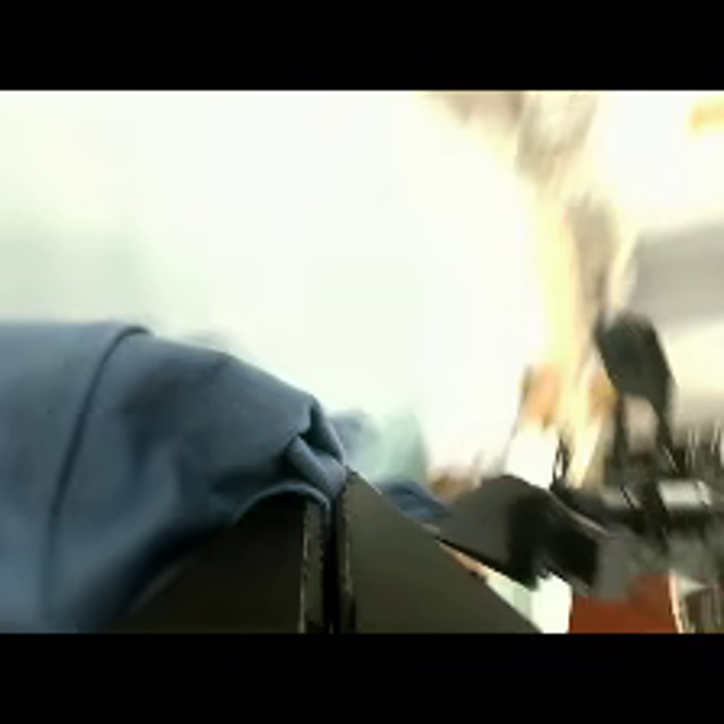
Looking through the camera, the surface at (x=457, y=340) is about one hundred seven centimetres away.
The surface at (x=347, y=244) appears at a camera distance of eighty-one centimetres.
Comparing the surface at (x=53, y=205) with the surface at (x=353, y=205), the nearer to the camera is the surface at (x=53, y=205).
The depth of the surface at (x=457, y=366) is one hundred five centimetres.
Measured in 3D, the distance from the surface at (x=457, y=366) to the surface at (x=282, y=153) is forty-five centimetres.
